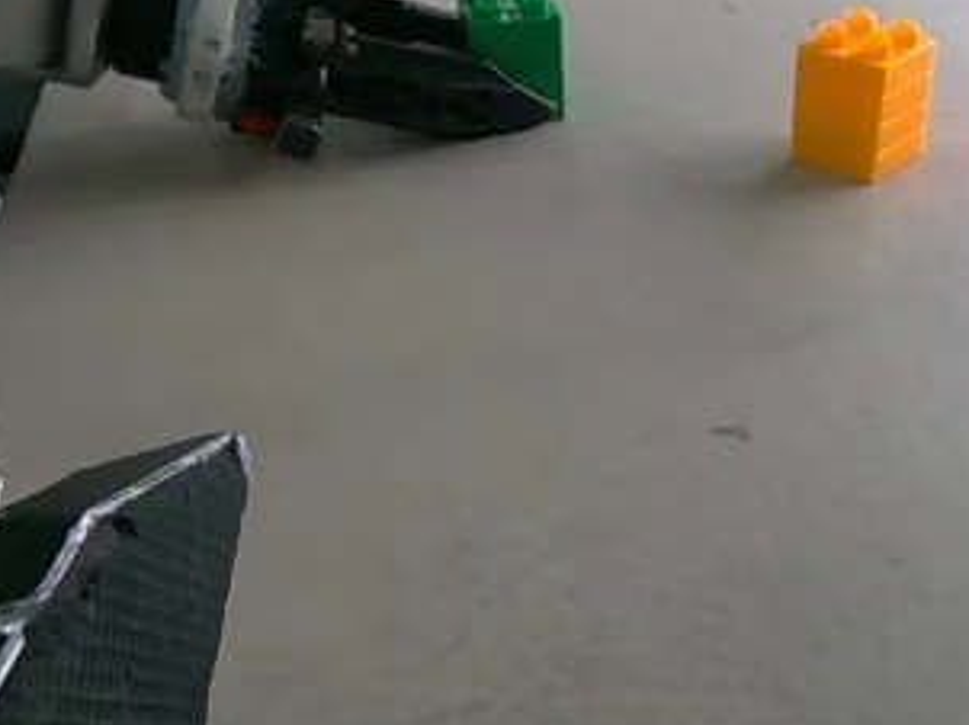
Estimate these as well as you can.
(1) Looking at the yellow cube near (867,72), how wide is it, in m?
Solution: 0.039
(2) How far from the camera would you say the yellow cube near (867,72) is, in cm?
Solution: 36.3
